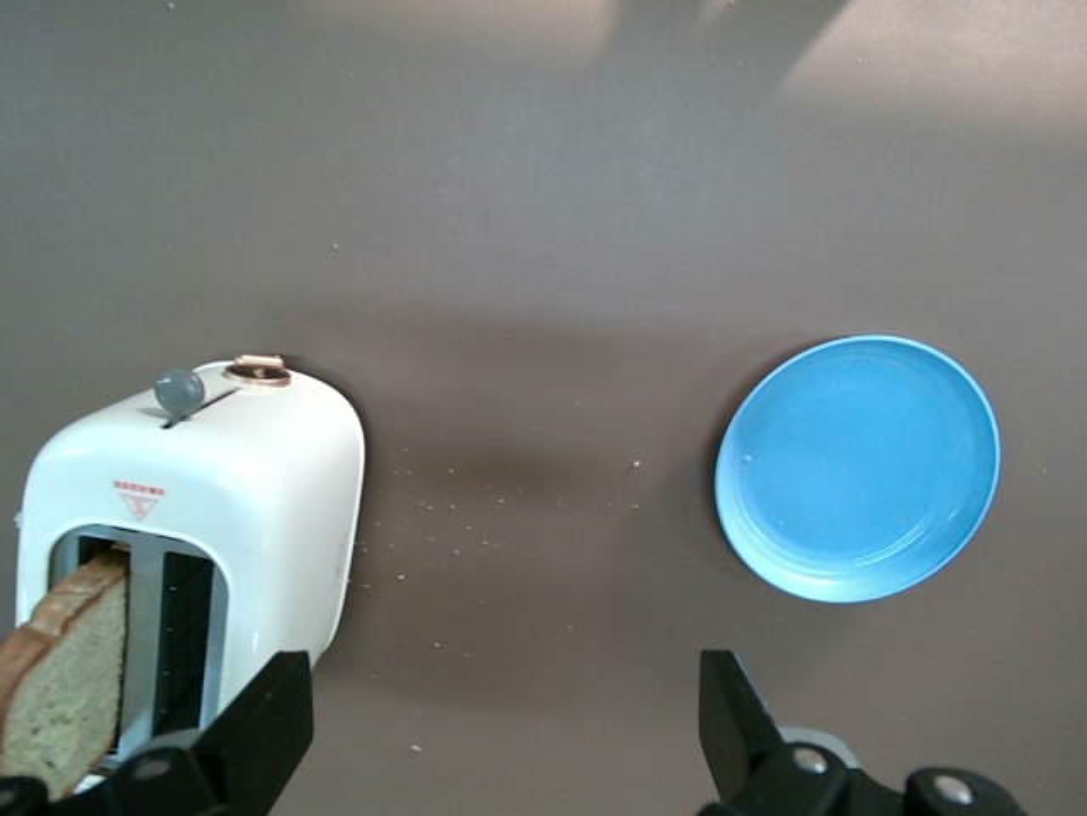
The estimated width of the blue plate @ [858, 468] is 0.20 meters.
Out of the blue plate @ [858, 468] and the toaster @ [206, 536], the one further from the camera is the blue plate.
